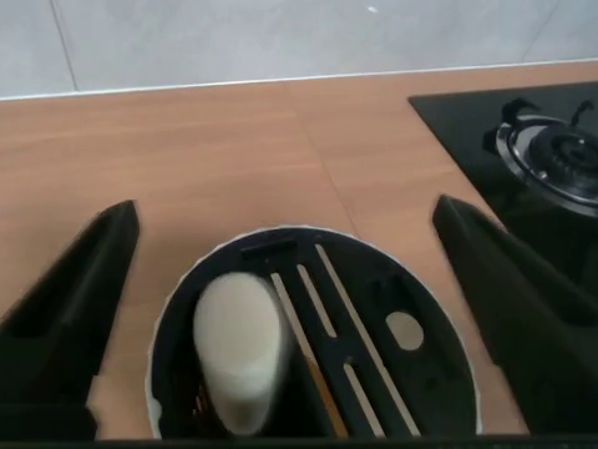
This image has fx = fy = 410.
Which is closer to the camera if you compare the round burner at pixel (572, 142) and the black slotted lid at pixel (421, 373)? Reply in plain English.
It's the black slotted lid.
Depth of the point at (298, 265) from the viewer, in cm? Reply in plain English.
Depth: 20.1 centimeters.
How far off is the point at (133, 319) from the point at (302, 146), in cm? Reply in plain English.
My estimate is 32.4 centimeters.
Is the gap between the camera and the point at (581, 255) smaller than 120 centimeters? Yes or no?
yes
